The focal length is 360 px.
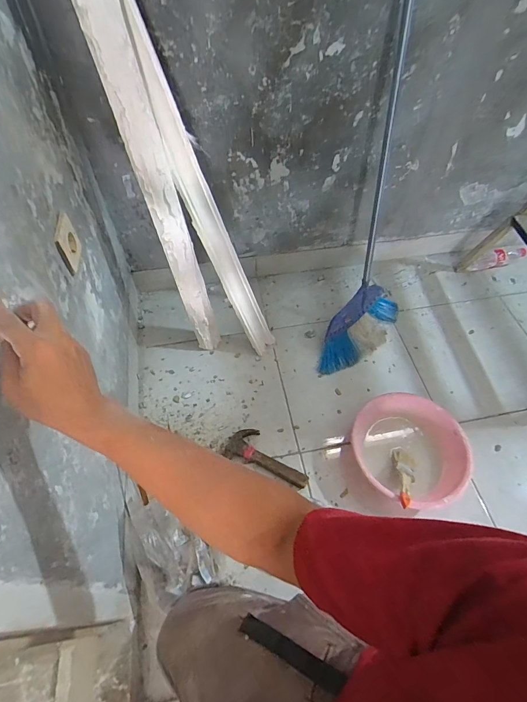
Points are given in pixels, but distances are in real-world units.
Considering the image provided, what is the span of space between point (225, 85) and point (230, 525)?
2.809 ft

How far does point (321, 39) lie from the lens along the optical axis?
741 millimetres

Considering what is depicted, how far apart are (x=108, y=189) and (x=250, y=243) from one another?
1.362 feet

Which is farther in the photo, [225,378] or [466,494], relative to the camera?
[225,378]

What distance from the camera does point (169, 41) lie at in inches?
27.75

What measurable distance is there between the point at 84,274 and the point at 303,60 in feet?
2.108

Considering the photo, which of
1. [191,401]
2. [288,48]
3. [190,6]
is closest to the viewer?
[190,6]

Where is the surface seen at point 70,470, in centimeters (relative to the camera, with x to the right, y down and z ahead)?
(-29.1, 18.1, 55.8)

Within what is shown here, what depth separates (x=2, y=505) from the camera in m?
0.387

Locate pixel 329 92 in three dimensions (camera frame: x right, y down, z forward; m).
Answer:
(0.151, -0.590, 0.826)

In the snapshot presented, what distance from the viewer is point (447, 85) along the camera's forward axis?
0.884m

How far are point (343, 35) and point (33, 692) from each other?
1417 millimetres

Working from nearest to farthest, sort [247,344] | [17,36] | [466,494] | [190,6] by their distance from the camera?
[17,36] → [190,6] → [466,494] → [247,344]

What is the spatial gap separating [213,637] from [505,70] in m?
1.293

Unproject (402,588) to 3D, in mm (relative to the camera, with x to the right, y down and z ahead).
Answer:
(93, 158, 241)

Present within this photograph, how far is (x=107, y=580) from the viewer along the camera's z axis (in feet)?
2.070

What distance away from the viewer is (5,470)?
15.69 inches

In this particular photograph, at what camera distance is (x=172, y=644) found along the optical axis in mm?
612

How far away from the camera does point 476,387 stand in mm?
1073

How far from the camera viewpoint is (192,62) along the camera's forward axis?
73.9 cm

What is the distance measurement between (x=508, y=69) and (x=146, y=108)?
0.834 meters

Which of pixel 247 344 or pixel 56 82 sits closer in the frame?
pixel 56 82

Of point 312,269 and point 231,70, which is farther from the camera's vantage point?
point 312,269
